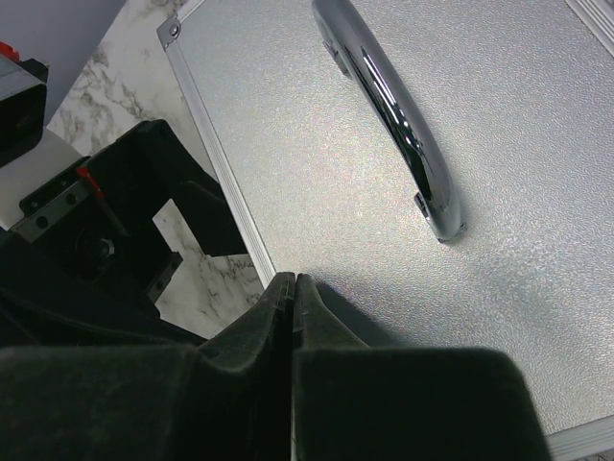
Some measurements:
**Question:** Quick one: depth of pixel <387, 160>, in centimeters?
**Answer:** 14.5 centimeters.

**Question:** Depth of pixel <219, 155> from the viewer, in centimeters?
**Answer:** 17.8 centimeters.

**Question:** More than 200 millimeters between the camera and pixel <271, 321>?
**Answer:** No.

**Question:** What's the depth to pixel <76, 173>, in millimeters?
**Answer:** 200 millimeters.

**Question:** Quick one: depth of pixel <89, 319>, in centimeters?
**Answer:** 16.0 centimeters.

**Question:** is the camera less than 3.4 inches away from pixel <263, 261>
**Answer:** No.

